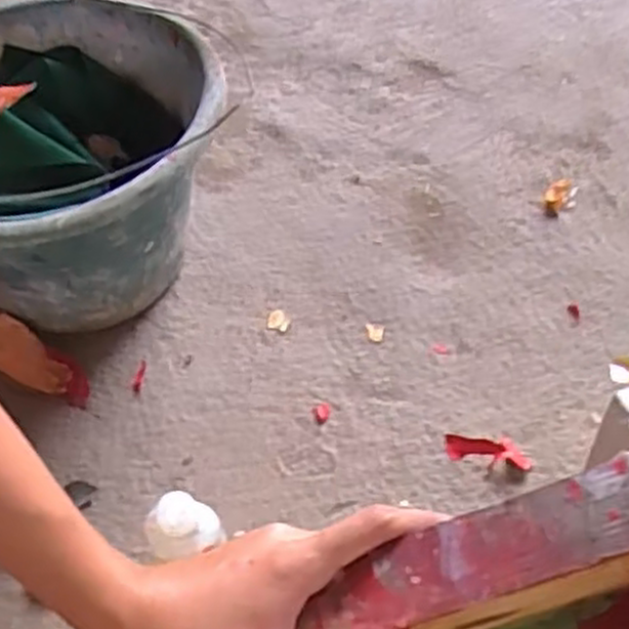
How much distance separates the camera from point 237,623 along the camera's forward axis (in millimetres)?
325

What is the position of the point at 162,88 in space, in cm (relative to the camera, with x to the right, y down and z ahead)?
(-11.4, -16.9, 59.5)

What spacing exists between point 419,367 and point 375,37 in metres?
0.395

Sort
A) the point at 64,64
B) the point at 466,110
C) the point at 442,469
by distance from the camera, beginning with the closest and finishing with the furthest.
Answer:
the point at 442,469, the point at 64,64, the point at 466,110

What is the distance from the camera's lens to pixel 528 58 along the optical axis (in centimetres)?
76.2

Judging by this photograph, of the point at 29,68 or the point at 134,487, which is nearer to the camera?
the point at 134,487

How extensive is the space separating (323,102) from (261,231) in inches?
6.58

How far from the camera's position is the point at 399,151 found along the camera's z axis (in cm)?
69.5

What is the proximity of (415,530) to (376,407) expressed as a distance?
0.654ft

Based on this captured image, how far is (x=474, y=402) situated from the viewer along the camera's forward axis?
53.8 cm

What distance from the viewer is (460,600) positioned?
32.3 centimetres

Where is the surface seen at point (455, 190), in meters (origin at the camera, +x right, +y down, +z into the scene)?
(0.114, -0.101, 0.662)

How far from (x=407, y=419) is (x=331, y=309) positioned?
10.3 cm

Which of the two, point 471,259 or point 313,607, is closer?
point 313,607

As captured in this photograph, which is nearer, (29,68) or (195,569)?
(195,569)

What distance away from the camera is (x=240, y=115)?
2.387 feet

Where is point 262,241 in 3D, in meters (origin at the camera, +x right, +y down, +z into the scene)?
(-0.041, -0.058, 0.638)

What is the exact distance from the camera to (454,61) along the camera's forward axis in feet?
2.532

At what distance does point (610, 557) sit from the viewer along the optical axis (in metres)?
0.312

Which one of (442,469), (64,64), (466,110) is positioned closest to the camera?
(442,469)

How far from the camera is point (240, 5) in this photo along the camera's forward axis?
33.72 inches

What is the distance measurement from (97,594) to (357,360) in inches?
11.28

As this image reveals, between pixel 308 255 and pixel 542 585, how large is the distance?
354mm
